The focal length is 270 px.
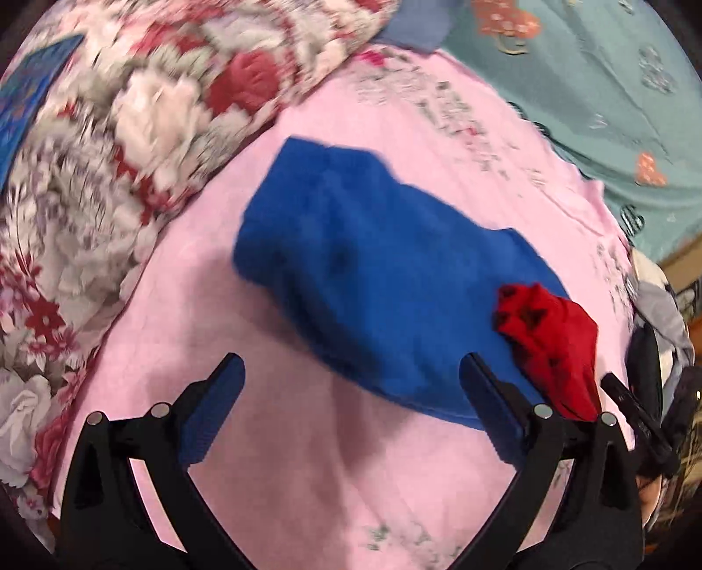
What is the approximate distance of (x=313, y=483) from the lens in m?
0.12

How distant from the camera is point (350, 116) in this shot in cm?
25.6

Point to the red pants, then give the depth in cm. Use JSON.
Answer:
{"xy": [553, 337], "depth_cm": 17.4}

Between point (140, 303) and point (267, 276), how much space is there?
3.28 inches

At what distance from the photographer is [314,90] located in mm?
259

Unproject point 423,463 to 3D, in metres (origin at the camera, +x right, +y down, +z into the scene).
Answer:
(0.048, 0.120, 0.142)

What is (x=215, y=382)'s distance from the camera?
0.270 feet

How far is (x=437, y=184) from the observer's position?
26.1 cm

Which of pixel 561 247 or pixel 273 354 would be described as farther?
pixel 561 247

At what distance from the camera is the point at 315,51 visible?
0.19 metres

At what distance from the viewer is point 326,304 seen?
0.13 meters

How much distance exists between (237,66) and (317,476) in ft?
0.85

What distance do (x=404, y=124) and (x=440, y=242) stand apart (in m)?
0.18

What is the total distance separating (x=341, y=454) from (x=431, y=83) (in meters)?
0.47

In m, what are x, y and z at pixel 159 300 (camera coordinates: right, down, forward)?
(-0.113, 0.012, 0.131)

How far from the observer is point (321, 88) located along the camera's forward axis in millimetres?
263

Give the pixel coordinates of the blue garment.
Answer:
(373, 272)

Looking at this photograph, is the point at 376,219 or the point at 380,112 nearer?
the point at 376,219
